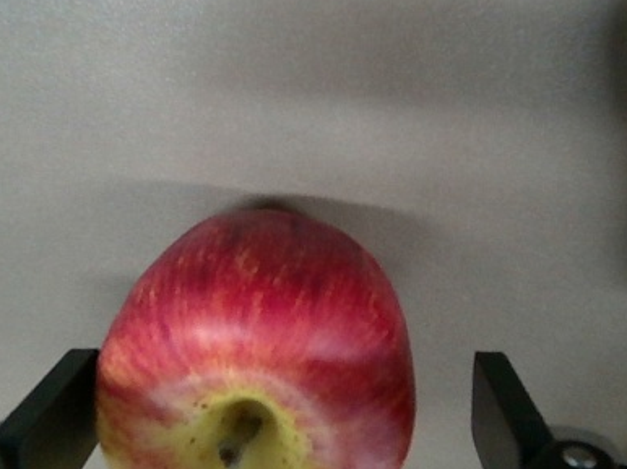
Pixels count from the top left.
[request] How far is the apple @ (254, 391) from the end effector fingertips in centimetres?
[reply] Approx. 4.5 cm.
